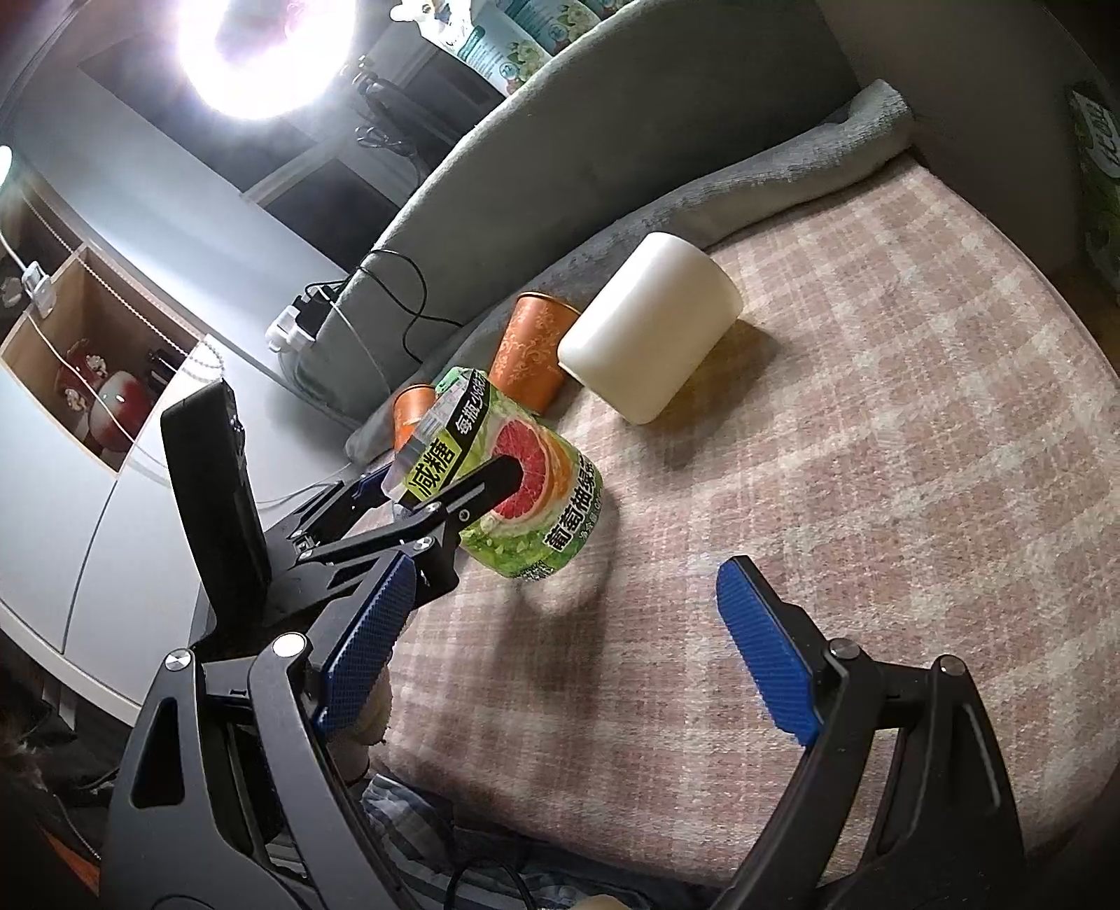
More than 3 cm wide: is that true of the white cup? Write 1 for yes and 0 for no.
1

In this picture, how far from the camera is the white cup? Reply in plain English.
The camera sees the white cup at a depth of 21.4 cm.

